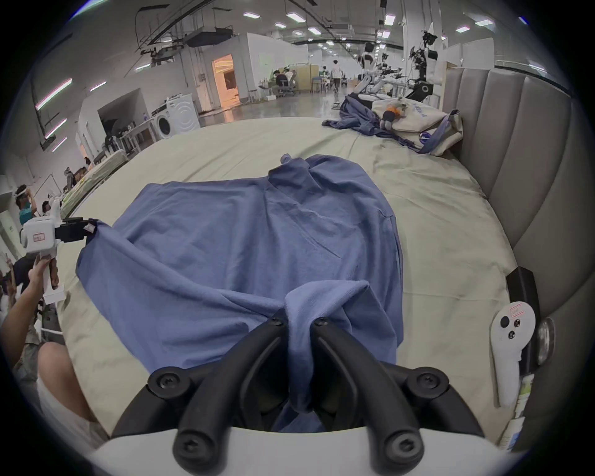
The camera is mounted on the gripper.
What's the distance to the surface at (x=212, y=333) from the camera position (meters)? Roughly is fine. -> 0.14
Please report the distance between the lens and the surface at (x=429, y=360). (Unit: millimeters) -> 114
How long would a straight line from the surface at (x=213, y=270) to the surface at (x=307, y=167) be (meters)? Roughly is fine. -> 0.21
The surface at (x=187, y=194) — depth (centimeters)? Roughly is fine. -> 32
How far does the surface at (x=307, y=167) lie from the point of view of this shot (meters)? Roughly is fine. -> 0.27
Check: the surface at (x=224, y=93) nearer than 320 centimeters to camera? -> No.
